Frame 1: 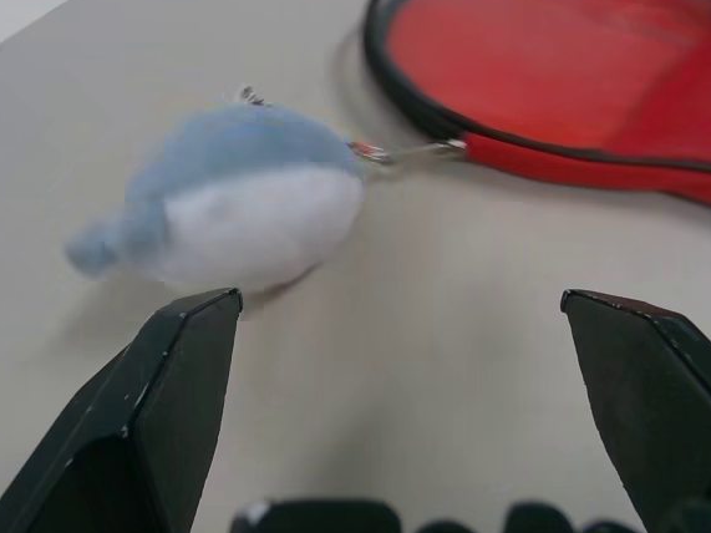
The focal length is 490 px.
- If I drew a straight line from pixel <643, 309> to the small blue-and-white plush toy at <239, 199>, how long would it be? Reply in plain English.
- That's roughly 4.3 inches.
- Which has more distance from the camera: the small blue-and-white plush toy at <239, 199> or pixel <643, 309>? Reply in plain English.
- The small blue-and-white plush toy at <239, 199> is the farther one.
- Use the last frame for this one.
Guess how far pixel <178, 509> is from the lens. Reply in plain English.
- 2.7 inches, roughly.
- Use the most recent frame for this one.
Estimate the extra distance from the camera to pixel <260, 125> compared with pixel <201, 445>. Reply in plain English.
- By about 3.1 inches.
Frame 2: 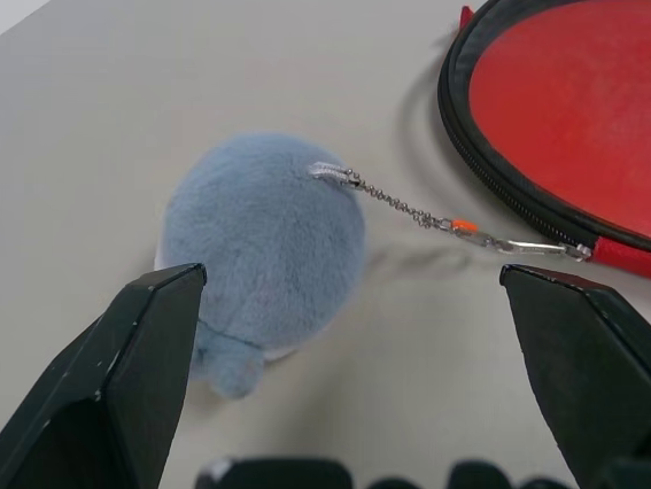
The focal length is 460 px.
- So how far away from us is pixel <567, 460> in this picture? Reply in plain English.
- The depth is 3.1 inches.
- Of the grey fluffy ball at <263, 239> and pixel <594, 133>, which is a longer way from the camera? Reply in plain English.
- My answer is pixel <594, 133>.
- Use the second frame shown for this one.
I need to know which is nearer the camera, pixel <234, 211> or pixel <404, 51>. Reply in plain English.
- The closer one is pixel <234, 211>.
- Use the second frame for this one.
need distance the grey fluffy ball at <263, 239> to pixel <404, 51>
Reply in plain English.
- approx 6.2 inches
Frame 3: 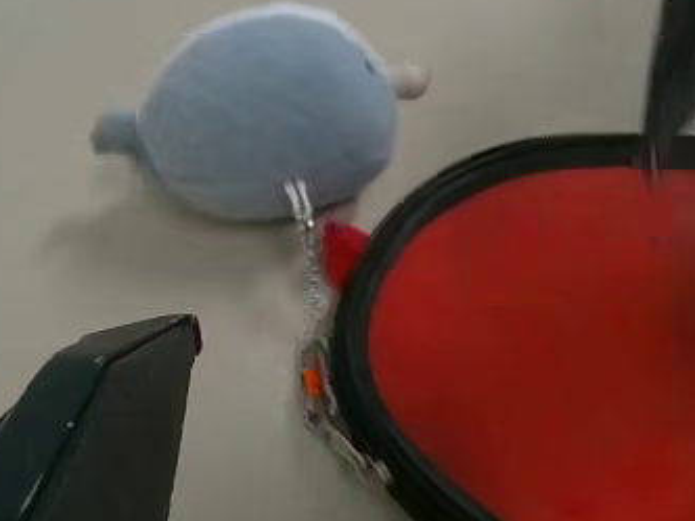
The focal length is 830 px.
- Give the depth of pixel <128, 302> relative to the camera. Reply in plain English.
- I'd estimate 9.7 inches.
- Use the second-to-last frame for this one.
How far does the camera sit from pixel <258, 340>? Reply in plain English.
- 5.0 inches, roughly.
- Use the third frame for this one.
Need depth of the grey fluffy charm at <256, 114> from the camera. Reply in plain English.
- About 9.6 inches from the camera.
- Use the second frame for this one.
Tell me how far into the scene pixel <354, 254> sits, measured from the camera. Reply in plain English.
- Maybe 5.5 inches.
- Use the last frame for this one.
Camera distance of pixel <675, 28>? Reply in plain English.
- Somewhere near 5.7 inches.
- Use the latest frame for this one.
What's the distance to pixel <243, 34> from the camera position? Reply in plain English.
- It's roughly 9.4 inches from the lens.
